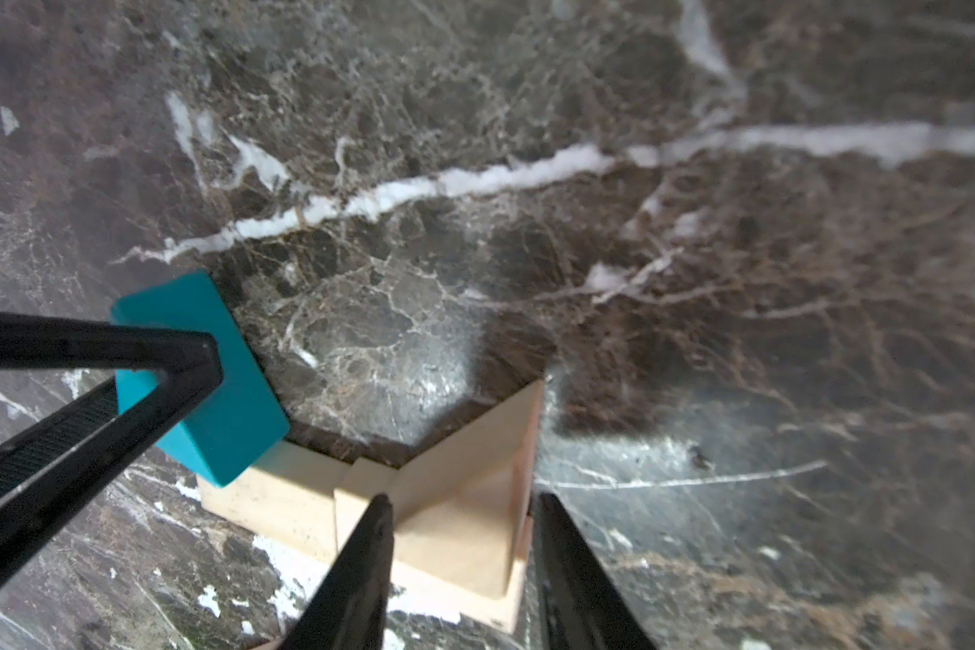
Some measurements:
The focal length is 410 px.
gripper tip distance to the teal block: 8.0 cm
